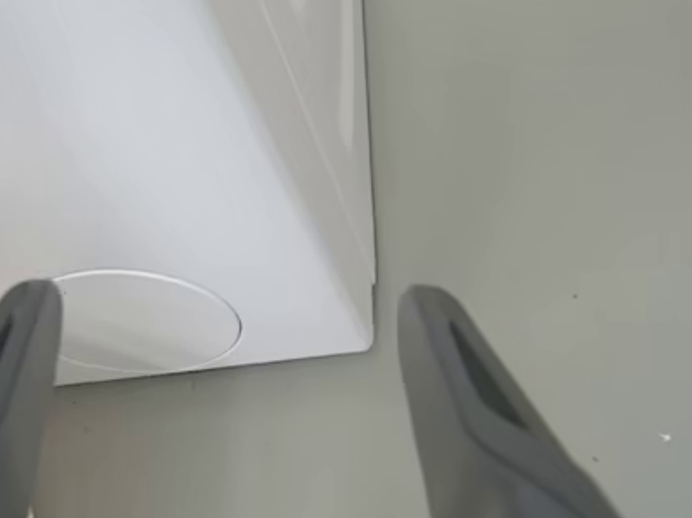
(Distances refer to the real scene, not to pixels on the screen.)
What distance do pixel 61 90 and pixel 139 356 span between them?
214mm

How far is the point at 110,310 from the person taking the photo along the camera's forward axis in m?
0.403

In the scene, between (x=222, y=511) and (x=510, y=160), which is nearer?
(x=222, y=511)

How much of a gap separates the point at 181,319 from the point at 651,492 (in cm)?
21.8

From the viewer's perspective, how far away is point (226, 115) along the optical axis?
0.926ft

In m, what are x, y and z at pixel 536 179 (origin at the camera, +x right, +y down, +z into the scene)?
(0.103, -0.046, 0.490)

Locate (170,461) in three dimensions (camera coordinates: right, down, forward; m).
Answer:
(-0.093, 0.107, 0.458)

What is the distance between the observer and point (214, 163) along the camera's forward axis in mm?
307

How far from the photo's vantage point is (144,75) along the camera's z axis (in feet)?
0.863

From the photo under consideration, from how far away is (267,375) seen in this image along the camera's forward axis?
469mm

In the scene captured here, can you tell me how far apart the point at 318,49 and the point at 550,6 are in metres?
0.221

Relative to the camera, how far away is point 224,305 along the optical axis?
0.403m

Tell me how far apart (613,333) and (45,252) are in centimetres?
26.8

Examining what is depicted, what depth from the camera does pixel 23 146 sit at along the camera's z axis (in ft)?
0.957

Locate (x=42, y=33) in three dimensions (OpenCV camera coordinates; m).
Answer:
(-0.092, -0.069, 0.245)

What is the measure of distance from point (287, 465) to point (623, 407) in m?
0.159

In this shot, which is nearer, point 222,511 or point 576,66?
point 222,511

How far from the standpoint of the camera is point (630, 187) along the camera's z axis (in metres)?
0.474

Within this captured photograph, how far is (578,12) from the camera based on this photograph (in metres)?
0.542
